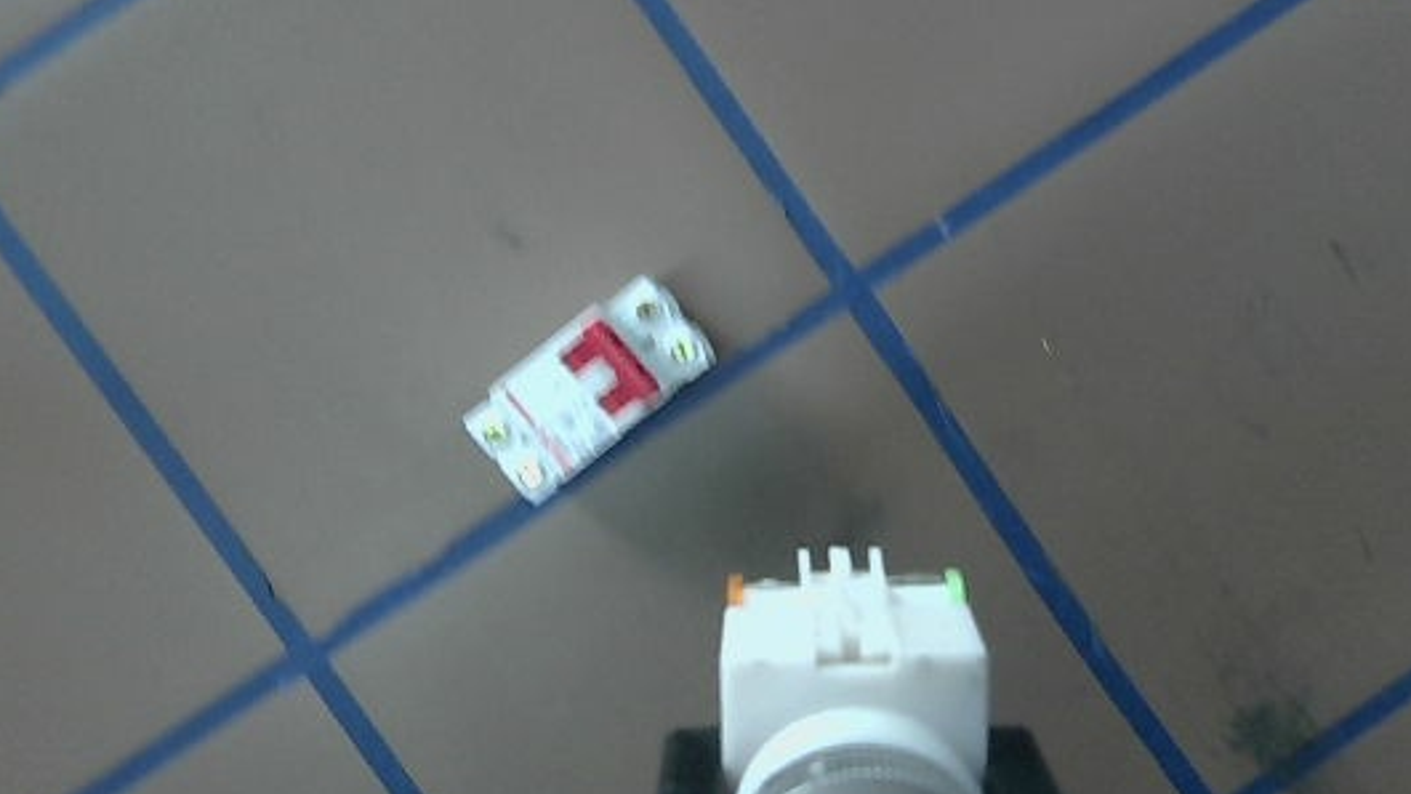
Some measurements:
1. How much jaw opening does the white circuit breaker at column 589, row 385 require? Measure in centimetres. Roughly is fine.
I'd say 4 cm.
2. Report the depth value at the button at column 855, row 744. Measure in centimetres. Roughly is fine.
Looks like 13 cm.
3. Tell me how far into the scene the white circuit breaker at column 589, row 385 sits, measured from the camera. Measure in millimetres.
Estimated at 378 mm.
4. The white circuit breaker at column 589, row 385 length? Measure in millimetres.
Around 80 mm long.
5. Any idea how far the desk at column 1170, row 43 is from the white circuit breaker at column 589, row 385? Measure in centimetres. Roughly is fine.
25 cm or so.
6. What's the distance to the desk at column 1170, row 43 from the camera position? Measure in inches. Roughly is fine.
The depth is 18 in.
